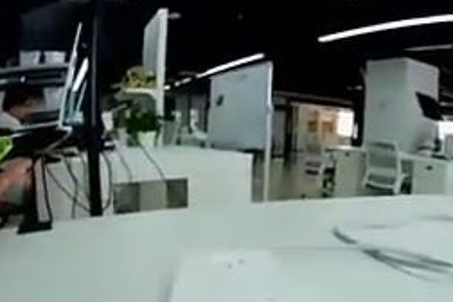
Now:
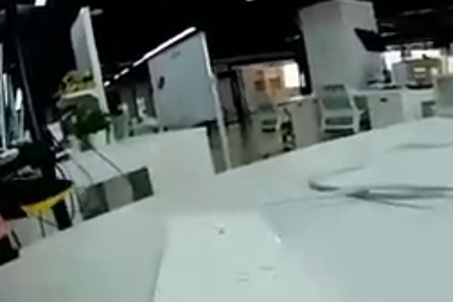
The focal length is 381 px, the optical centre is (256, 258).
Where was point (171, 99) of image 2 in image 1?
[225, 119]
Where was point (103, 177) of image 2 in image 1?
[143, 177]
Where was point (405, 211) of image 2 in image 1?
[421, 279]
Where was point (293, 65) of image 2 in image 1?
[349, 114]
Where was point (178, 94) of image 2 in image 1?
[233, 115]
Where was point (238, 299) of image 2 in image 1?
out of view
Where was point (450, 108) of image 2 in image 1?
out of view
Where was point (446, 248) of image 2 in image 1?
out of view
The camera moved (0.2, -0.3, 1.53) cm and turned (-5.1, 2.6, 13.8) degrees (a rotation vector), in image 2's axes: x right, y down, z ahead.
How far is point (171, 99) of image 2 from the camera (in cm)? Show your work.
In image 1: (225, 119)
Lens distortion: too large to triangulate
Depth ≈ 263.5 cm
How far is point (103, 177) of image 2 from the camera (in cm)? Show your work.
In image 1: (143, 177)
Lens distortion: too large to triangulate
Depth ≈ 184.3 cm
